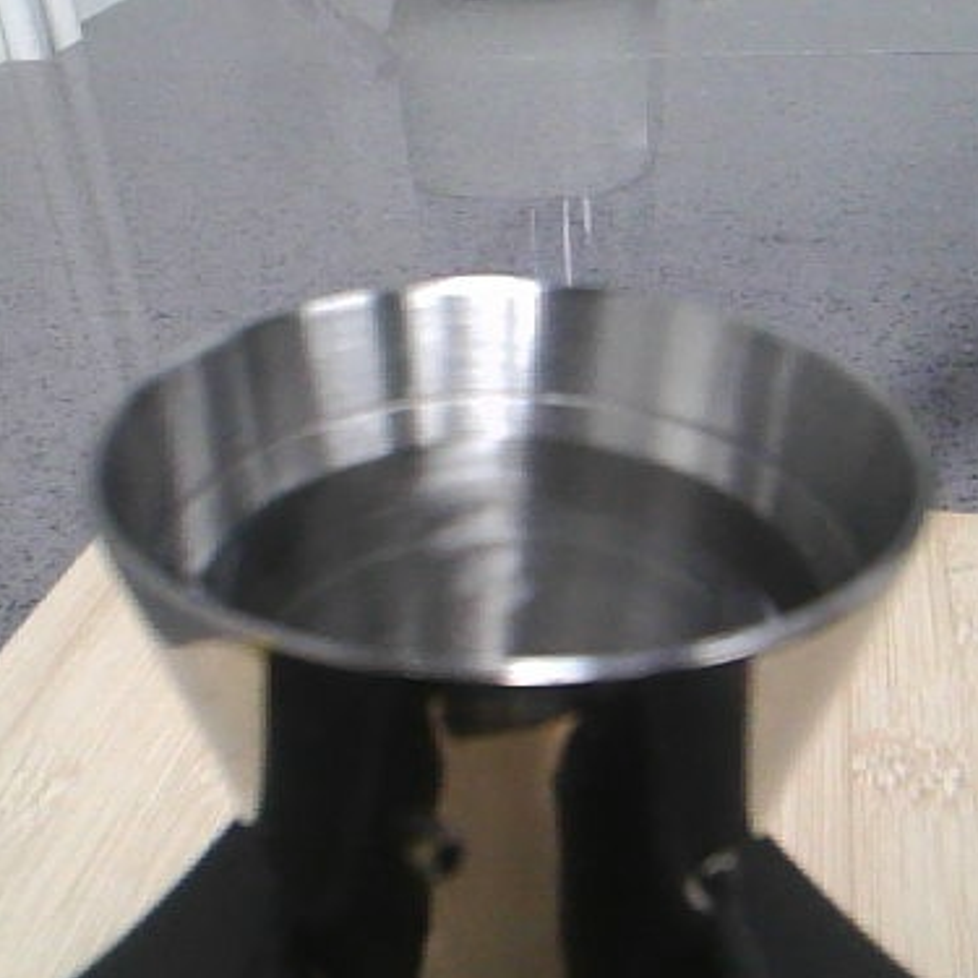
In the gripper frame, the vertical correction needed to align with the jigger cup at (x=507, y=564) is 25 mm up.
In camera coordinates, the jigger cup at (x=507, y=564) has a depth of 107 mm.
